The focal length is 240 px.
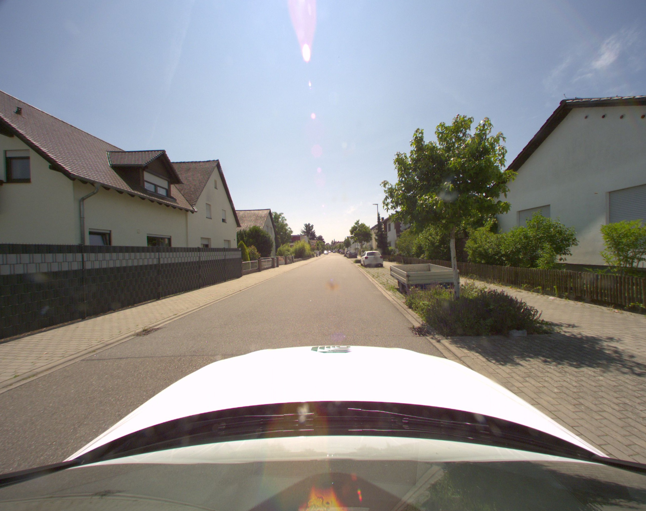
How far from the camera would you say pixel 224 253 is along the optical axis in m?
13.6

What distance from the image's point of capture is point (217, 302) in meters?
7.99

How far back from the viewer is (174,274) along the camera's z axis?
30.8 feet

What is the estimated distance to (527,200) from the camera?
37.7 feet

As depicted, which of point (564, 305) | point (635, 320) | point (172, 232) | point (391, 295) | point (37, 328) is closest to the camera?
point (635, 320)

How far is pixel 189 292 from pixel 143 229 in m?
5.11

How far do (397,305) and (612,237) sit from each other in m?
5.95

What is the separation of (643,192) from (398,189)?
7884mm

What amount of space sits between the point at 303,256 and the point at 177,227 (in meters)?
31.5

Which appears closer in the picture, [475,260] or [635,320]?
[635,320]

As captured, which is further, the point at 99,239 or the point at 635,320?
the point at 99,239

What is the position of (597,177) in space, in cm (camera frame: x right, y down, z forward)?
(941, -262, 841)

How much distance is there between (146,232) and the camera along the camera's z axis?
12.4 m

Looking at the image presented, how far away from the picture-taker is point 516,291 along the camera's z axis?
7.78 meters

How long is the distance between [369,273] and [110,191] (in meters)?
13.5

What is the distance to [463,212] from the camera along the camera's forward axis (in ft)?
17.8

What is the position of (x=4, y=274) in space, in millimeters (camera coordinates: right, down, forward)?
(-6235, 389, 4667)

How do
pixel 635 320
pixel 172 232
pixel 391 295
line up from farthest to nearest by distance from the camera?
pixel 172 232 → pixel 391 295 → pixel 635 320

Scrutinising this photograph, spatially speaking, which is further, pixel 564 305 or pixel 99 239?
pixel 99 239

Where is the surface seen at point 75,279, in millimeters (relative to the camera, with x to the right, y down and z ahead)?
(-6131, 618, 5879)

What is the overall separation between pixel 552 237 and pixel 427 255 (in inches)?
390

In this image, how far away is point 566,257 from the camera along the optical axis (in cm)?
965

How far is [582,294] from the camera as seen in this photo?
6187 mm
